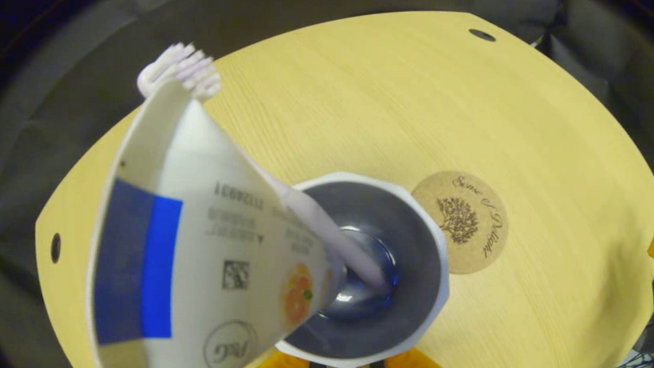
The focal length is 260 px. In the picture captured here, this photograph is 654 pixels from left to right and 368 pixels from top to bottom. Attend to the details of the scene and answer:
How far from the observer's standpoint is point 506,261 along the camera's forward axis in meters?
0.17

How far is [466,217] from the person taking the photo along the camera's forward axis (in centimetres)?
19.6

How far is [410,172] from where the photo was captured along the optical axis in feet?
0.73

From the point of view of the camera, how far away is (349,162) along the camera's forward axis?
23.6 centimetres

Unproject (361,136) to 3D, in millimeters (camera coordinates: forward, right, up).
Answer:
(250, 34, 56)

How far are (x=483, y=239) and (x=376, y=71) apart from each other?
0.26m

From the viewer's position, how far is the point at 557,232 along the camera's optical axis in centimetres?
17.9

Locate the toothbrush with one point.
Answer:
(323, 228)

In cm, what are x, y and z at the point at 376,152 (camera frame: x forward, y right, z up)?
(23.8, 4.7, 3.5)

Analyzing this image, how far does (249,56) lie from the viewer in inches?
14.11

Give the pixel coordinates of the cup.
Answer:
[367, 266]

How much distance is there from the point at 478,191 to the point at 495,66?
29.6 centimetres

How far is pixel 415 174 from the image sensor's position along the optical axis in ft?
0.73

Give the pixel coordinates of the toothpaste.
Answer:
(189, 255)

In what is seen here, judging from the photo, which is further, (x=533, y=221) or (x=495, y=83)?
(x=495, y=83)

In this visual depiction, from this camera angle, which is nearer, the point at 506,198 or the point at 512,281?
the point at 512,281

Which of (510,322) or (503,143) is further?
(503,143)

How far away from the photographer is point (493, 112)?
257 millimetres

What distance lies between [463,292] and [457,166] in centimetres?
13.4

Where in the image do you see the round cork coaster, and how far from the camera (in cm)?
[460,221], 19.5 cm

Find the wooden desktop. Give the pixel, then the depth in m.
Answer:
[395, 97], 0.275 m

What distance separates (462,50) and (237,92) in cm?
36.6
